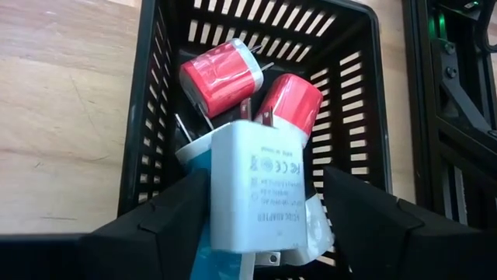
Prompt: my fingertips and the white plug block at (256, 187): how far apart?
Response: About 1.2 cm

